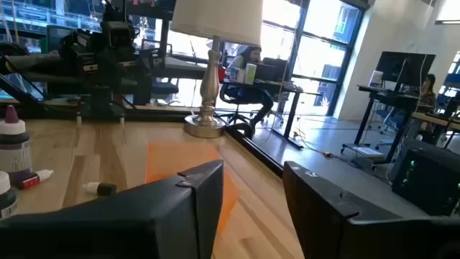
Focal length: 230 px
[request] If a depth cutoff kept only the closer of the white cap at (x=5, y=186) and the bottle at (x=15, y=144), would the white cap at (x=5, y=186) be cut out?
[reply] no
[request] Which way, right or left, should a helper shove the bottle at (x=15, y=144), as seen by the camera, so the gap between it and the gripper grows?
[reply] left
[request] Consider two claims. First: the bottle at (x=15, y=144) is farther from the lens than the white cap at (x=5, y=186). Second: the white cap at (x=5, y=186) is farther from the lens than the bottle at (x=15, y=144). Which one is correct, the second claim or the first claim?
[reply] the first claim
